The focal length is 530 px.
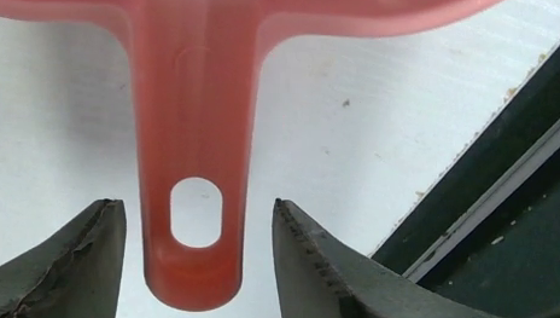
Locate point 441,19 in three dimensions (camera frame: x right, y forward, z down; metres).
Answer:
(0.030, 0.103, -0.026)

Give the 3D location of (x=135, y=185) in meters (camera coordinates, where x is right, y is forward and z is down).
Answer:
(-0.051, 0.180, 0.009)

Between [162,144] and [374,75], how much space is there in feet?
0.206

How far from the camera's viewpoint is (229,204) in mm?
134

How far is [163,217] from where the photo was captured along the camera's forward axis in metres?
0.132

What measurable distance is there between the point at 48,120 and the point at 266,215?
0.082 m

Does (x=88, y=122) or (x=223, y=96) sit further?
(x=88, y=122)

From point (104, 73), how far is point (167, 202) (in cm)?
4.6

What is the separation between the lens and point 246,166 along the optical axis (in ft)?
0.423

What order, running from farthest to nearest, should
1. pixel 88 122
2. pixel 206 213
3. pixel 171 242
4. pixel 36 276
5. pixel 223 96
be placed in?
1. pixel 206 213
2. pixel 88 122
3. pixel 171 242
4. pixel 223 96
5. pixel 36 276

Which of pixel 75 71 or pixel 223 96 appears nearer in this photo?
pixel 223 96

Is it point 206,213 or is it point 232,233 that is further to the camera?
point 206,213

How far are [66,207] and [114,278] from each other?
71 mm

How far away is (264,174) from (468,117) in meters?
0.063

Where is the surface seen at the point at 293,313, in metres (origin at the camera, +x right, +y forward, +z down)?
(0.002, 0.112, 0.032)

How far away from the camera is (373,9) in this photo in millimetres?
105

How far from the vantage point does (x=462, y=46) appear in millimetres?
142

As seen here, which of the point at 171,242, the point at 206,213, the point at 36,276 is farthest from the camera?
the point at 206,213

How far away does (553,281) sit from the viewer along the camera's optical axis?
0.719 ft

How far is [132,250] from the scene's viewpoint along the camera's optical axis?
0.209 meters

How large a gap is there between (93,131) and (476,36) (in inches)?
4.47

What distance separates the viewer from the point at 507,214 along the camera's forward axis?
0.197m

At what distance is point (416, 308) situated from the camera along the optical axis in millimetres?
77
